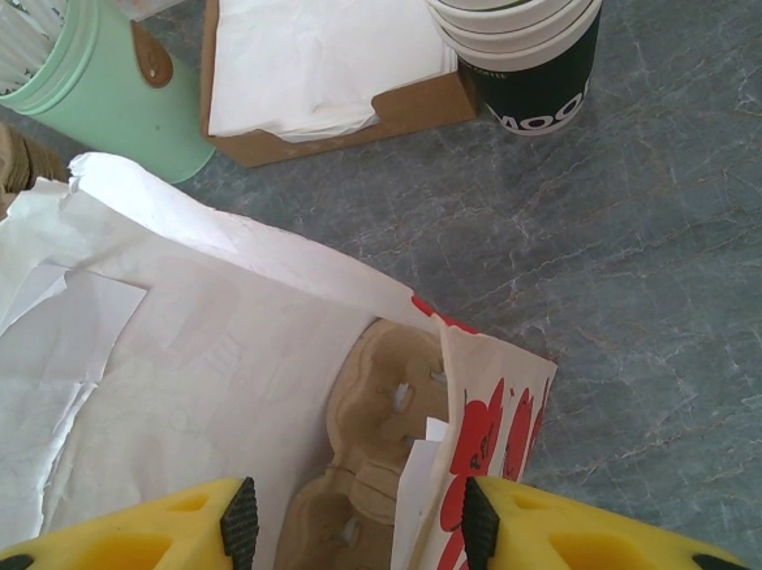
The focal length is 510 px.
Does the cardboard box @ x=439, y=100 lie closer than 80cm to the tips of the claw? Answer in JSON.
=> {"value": true}
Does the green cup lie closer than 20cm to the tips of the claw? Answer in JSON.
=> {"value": false}
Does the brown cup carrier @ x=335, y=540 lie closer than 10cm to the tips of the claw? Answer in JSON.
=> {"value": false}
